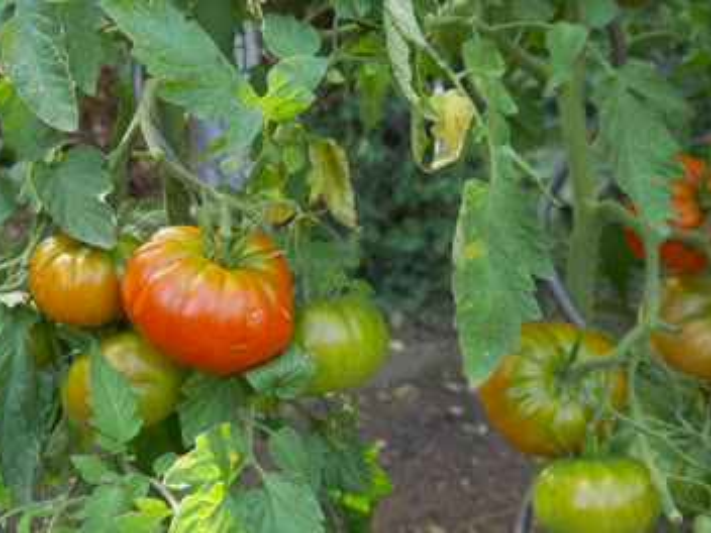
distance from camera to the green leaf at 495,271?
=> Approximately 81.3 centimetres.
How far into the scene is the unripe green tomato at 134,372, counting from the camera?
=> Estimated at 85.1 centimetres.
How far is it from the unripe green tomato at 134,372 over to the ripe red tomato at 209,301?
=> roughly 6.9 centimetres
What's the distance from my viewpoint to the tomato cluster at 180,315?
=> Looks like 81.0 centimetres.
Camera distance of the ripe red tomato at 209,301?
=> Its depth is about 81.0 centimetres.
Which object has the greater depth, the spot at 588,1 or the spot at 261,374?
=> The spot at 588,1 is the more distant one.
distance from camera to the spot at 192,271?
=> Somewhere near 81.5 centimetres.
